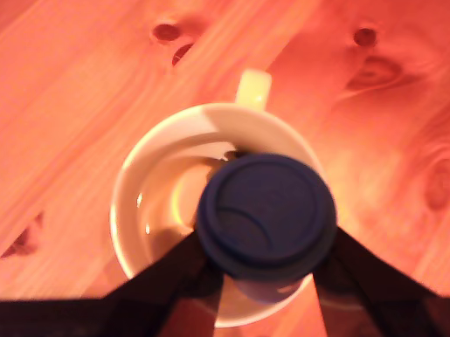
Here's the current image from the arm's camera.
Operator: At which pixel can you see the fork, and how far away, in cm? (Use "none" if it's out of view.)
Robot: none
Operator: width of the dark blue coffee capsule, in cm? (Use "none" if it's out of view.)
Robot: Something like 3.5 centimetres.
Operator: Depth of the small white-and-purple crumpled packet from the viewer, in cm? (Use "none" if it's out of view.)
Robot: none
